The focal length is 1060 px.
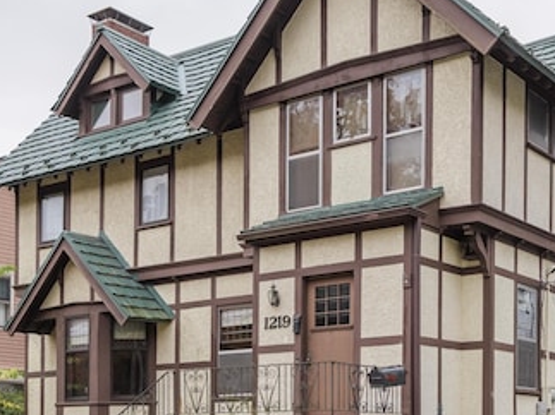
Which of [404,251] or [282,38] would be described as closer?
[404,251]

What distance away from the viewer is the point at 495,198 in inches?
664

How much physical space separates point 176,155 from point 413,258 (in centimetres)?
716

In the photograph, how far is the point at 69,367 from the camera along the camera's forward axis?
2132cm

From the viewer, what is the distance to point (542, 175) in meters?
18.5

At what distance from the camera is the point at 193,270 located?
2080 centimetres

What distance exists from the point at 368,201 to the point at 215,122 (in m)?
3.89

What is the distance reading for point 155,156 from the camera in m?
21.9

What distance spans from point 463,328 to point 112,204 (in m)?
8.81

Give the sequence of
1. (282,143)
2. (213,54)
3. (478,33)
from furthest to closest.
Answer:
(213,54) → (282,143) → (478,33)

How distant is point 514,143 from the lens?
17.5 m

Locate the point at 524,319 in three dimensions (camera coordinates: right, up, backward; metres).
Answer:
(4.13, -1.87, -17.93)

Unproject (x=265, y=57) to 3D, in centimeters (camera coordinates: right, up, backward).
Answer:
(-22, 274, -1932)

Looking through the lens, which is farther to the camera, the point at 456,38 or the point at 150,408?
the point at 150,408

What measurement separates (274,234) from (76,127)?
8.70 metres

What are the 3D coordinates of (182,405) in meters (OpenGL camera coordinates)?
(-1.77, -3.72, -20.18)

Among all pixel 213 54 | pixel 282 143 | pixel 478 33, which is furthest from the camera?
pixel 213 54

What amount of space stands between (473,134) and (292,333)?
171 inches

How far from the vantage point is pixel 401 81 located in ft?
57.2

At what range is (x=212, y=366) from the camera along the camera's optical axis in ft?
66.4

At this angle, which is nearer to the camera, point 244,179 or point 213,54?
point 244,179

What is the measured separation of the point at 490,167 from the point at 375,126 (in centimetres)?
202

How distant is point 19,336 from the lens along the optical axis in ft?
105
